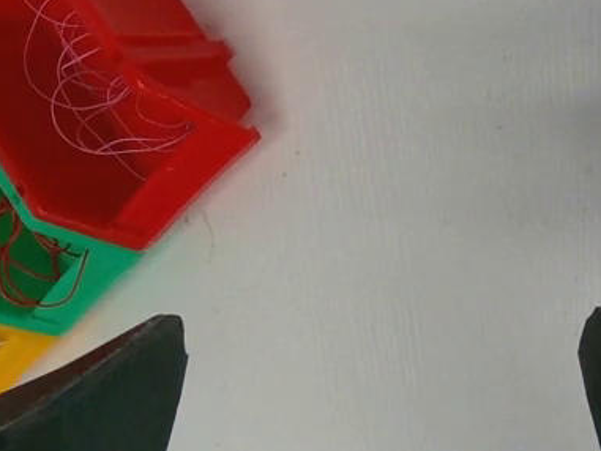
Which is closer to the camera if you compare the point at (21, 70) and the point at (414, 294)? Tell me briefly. Should be the point at (414, 294).
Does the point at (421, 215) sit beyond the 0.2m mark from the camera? yes
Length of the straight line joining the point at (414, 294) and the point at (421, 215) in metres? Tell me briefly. About 0.044m, straight-line.
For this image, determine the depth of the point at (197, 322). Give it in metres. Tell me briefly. The camera is 0.461m from the point at (197, 322).
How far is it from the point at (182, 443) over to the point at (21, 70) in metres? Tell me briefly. Close to 0.275m.
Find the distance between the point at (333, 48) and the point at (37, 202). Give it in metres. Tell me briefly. Close to 0.182m.
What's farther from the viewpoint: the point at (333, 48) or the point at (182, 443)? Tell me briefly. The point at (182, 443) is the more distant one.
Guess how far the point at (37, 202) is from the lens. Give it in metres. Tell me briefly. Approximately 0.390m.
